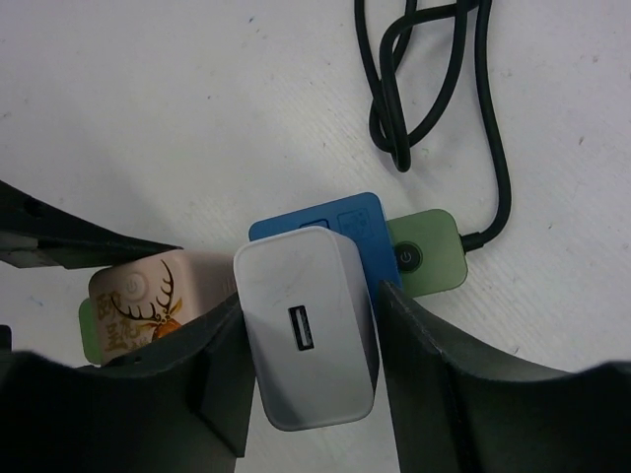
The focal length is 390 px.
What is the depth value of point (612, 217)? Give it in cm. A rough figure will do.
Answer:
22 cm.
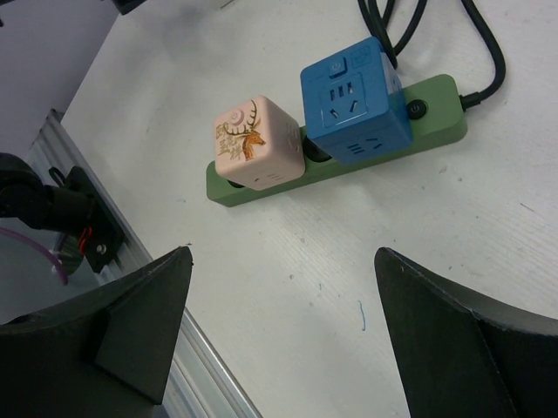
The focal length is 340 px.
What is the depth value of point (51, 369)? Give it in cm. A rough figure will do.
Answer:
6 cm.
